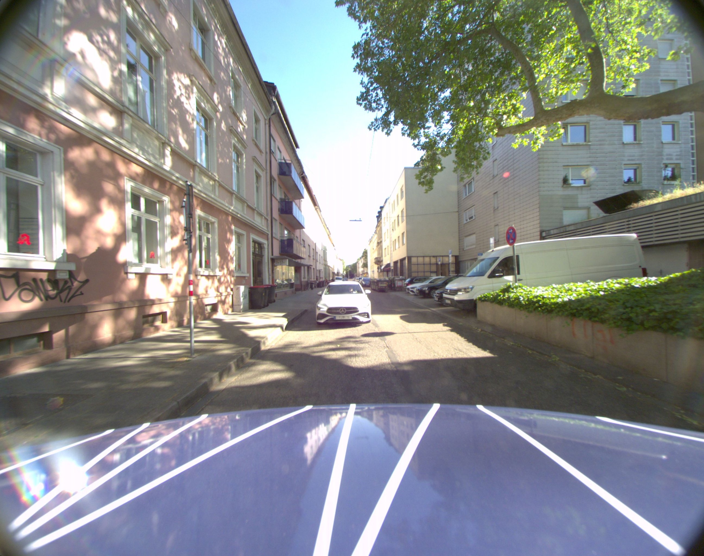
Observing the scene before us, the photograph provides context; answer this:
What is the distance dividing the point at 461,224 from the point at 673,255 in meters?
17.8

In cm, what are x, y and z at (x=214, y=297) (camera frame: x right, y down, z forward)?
(-494, 61, 880)

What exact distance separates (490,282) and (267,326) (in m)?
7.81

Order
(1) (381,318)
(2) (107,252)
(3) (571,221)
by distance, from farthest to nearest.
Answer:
(3) (571,221), (1) (381,318), (2) (107,252)

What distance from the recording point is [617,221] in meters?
11.6

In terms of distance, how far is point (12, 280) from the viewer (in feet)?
11.8

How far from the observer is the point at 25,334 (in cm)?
370

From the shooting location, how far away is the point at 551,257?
8690 mm

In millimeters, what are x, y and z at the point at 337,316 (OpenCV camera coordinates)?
(-490, 1065, 7480)

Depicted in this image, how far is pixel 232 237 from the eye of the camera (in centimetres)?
1043

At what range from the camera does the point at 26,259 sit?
4.10m

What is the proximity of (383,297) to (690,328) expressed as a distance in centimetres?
1705

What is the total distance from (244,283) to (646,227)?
17796 millimetres

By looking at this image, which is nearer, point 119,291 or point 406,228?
point 119,291

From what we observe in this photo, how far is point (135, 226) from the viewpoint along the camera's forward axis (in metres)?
5.92

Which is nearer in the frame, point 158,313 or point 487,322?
point 158,313

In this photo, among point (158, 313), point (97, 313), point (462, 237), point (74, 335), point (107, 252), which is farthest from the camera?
point (462, 237)

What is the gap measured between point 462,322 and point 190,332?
861 cm

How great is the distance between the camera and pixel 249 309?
11824mm

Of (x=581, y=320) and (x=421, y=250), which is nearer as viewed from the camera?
(x=581, y=320)

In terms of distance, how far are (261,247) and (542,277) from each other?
13.4 meters

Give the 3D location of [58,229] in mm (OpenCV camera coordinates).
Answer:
(-5041, -879, 4229)

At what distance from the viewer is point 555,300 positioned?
5.80m
